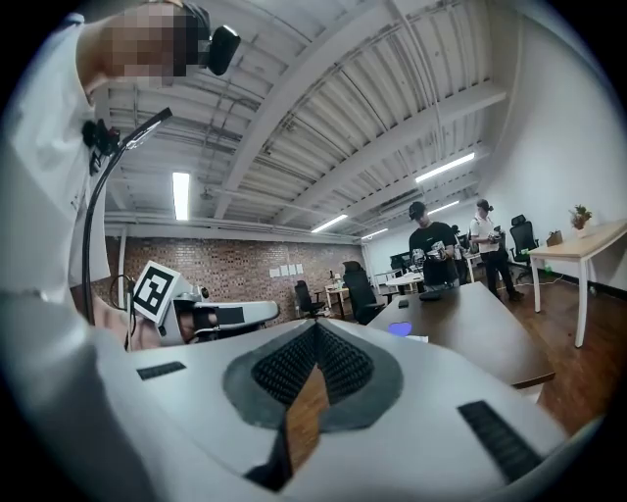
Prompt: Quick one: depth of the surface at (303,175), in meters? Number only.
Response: 2.663

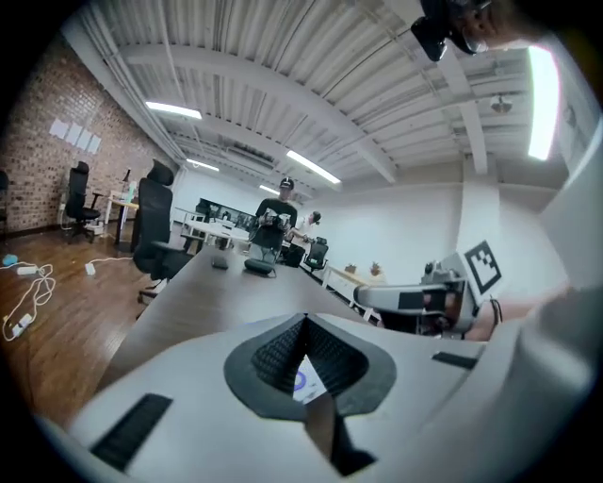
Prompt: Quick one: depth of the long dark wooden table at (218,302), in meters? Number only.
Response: 0.387

